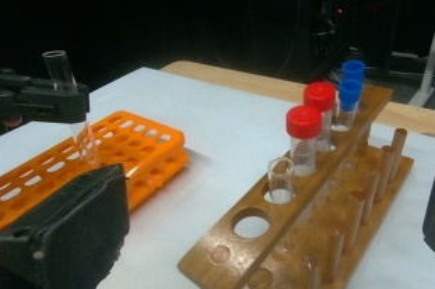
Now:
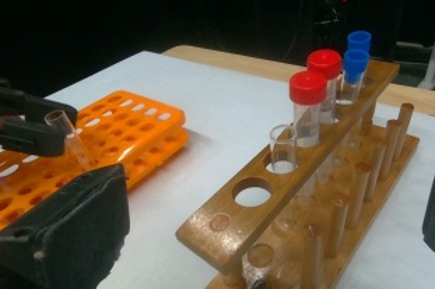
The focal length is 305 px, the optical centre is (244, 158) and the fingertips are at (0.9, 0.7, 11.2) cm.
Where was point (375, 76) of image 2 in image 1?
[369, 101]
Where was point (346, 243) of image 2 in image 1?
[343, 267]
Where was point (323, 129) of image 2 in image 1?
[320, 157]
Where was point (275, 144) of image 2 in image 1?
[272, 176]
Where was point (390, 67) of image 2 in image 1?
[385, 92]
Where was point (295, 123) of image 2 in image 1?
[292, 153]
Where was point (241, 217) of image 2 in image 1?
[240, 248]
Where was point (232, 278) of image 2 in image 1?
out of view
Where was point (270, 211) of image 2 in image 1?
[269, 242]
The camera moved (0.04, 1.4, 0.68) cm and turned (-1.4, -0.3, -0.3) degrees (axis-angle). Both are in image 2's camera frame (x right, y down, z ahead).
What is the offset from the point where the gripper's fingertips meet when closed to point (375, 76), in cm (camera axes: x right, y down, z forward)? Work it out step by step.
In image 1: (369, 101)
Lens distortion: small
With the camera's turn undone = (369, 101) rotated by (1.4, 0.3, 0.3) degrees = (372, 94)
Parallax in y = 94 - 76 = 18 px
Pixels from centre = 94 - 158 = -64 px
Depth = (focal length · move down - pixels from centre · move ahead) / parallax = (305 · 1.4 - (-64) · 0.68) / 18 = (427 - (-43.52)) / 18 = 470.52 / 18 = 26.1 cm
Right of the camera = (x - centre x) · depth / focal length = (375 - 244) · 26.1 / 305 = 11.2 cm
Down from the camera = (y - centre y) · depth / focal length = (76 - 158) · 26.1 / 305 = -7.0 cm
From the fingertips = (right, down, depth) - fingertips = (11.2, -7.0, 26.1) - (0.9, 0.7, 11.2) = (10.3, -7.7, 14.9) cm
Between the fingers? no
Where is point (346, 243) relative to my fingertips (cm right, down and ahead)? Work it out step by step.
In image 1: (343, 267)
Lens distortion: small
With the camera's turn undone = (343, 267) rotated by (1.4, 0.3, 0.3) degrees = (343, 259)
Parallax in y = 259 - 243 = 16 px
Pixels from centre = 259 - 158 = 101 px
Depth = (focal length · move down - pixels from centre · move ahead) / parallax = (305 · 1.4 - 101 · 0.68) / 16 = (427 - 68.68) / 16 = 358.32 / 16 = 22.4 cm
Right of the camera = (x - centre x) · depth / focal length = (346 - 244) · 22.4 / 305 = 7.5 cm
Down from the camera = (y - centre y) · depth / focal length = (243 - 158) · 22.4 / 305 = 6.2 cm
From the fingertips = (right, down, depth) - fingertips = (7.5, 6.2, 22.4) - (0.9, 0.7, 11.2) = (6.6, 5.5, 11.2) cm
Between the fingers? no
